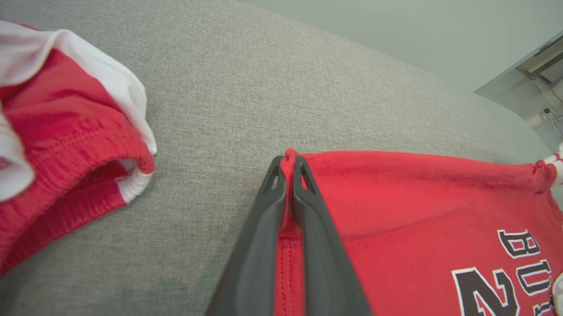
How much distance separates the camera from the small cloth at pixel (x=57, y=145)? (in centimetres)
7.3cm

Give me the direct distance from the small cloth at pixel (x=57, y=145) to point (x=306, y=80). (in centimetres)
17.4cm

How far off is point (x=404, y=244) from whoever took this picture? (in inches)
5.6in

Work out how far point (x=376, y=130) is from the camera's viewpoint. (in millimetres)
195mm

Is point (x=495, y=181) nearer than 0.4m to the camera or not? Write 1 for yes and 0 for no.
1

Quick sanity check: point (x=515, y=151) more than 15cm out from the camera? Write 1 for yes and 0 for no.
1

